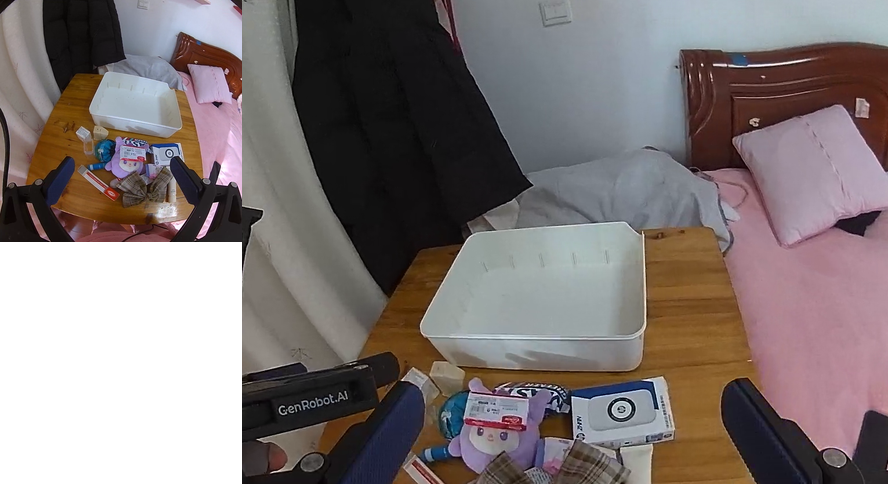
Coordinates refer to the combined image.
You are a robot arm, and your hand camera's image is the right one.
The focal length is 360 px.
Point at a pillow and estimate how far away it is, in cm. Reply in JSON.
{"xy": [816, 172], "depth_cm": 71.0}
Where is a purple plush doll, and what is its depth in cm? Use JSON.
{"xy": [492, 441], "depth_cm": 35.6}
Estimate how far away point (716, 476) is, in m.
0.342
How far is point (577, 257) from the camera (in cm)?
63.3
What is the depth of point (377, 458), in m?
0.073
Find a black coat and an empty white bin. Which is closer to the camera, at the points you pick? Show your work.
Black coat: at (396, 114), depth: about 60.1 cm
Empty white bin: at (541, 354), depth: about 45.6 cm
Compare the depths: 45.6 < 60.1
Closer: empty white bin
